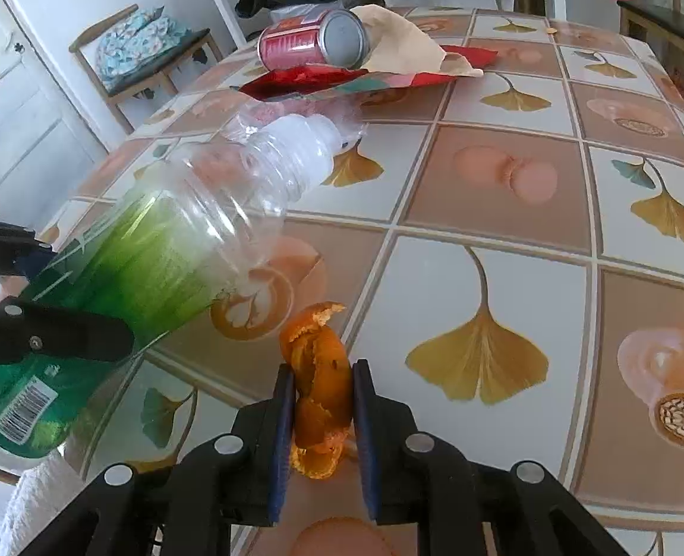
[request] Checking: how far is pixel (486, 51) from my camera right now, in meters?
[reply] around 0.274 m
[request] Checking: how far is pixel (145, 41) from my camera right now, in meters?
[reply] around 1.093 m
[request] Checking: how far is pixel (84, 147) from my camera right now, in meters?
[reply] around 1.398 m
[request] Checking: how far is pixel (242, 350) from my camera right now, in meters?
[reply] around 0.154 m
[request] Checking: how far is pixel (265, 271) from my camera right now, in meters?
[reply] around 0.180 m
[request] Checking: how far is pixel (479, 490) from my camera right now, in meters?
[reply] around 0.066 m
